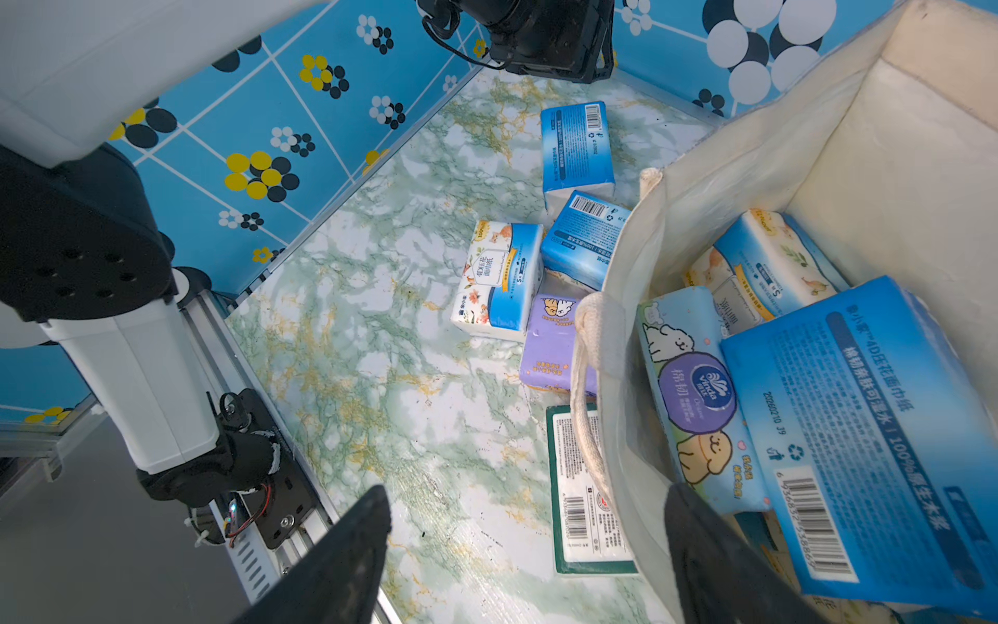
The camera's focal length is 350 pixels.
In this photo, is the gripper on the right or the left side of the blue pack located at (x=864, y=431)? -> left
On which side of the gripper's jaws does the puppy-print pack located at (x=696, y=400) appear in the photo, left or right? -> right
